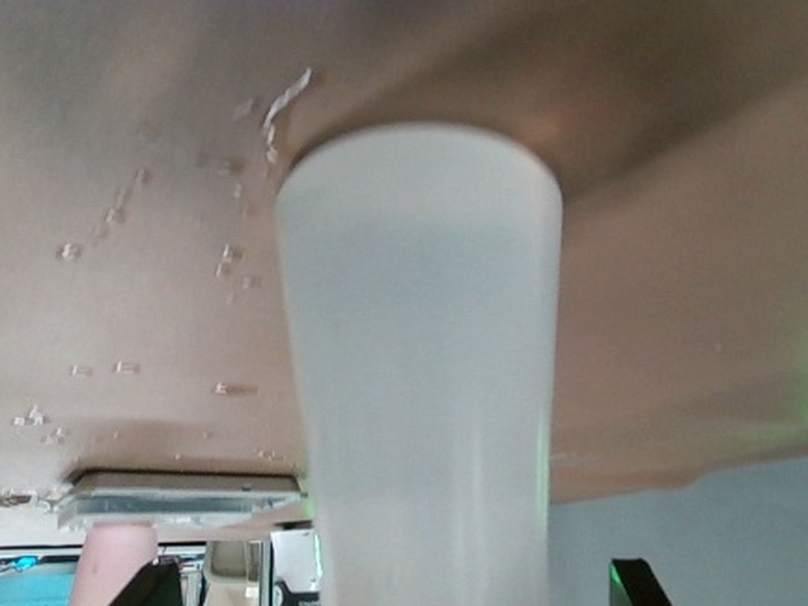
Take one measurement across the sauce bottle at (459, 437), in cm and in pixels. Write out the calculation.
Real size ≈ 5.7 cm
Opposite edges: (306, 441), (548, 436)
Size in pixels = √((548 − 306)² + (441 − 436)²) = 242 px
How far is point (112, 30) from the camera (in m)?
0.127
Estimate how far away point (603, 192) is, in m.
0.191
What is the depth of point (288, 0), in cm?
12.2
